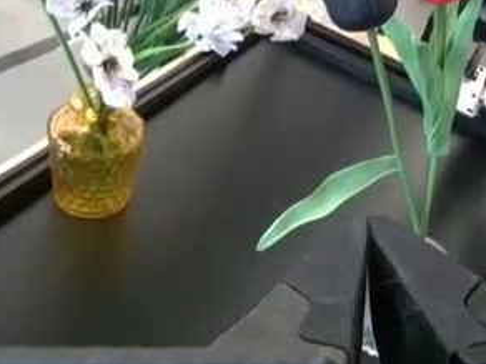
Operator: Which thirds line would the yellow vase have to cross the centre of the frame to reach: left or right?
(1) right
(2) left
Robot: 1
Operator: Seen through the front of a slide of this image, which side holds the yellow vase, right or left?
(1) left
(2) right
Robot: 1
